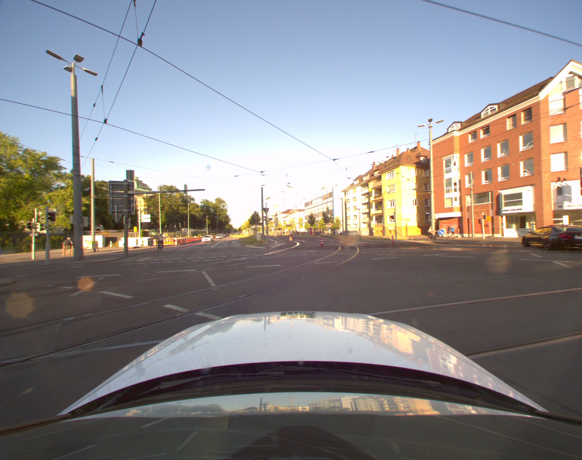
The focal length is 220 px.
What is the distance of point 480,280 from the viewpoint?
596cm

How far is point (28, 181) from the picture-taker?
145 feet

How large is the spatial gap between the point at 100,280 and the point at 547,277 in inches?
556

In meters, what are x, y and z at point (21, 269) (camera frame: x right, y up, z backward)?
(-15.12, -2.23, -12.02)

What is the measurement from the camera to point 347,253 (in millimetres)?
13531

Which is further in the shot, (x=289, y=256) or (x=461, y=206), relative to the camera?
(x=461, y=206)

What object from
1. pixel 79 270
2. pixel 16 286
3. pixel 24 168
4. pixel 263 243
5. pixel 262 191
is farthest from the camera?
pixel 24 168

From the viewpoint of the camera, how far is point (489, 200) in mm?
31305

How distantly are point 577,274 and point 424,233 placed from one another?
44.6 meters

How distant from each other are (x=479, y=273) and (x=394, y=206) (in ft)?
146

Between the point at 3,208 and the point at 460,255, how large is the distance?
6983cm

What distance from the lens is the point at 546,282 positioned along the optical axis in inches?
220

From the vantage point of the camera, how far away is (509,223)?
3170 centimetres

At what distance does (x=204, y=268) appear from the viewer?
379 inches

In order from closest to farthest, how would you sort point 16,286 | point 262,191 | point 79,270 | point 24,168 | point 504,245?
point 16,286, point 79,270, point 504,245, point 262,191, point 24,168

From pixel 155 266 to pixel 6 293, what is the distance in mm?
4711

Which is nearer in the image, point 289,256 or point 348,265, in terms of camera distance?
point 348,265

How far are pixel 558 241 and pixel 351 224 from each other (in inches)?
2291

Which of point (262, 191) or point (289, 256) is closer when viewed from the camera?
point (289, 256)

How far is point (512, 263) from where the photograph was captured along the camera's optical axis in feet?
27.0

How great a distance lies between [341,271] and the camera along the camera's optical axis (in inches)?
313

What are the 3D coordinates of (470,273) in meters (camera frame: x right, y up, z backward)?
(5.46, -1.38, -6.79)

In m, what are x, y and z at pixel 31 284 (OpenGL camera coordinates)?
(-9.10, -1.89, -7.52)
